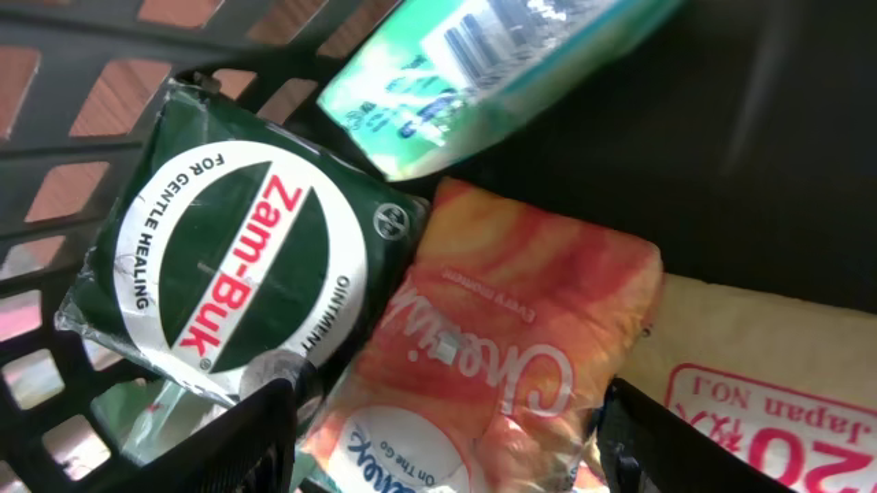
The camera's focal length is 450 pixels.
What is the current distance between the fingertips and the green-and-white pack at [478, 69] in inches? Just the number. 2.7
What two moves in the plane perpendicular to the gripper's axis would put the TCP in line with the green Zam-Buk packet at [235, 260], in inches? left: 1.7 and up: 1.0
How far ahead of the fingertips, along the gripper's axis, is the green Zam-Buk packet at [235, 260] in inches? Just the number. 0.6
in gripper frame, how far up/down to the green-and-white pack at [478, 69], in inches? up: 2.6
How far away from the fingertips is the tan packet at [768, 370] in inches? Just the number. 2.8
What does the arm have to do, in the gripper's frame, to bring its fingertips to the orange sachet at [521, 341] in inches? right: 0.6, up: 0.8 and back: 0.1
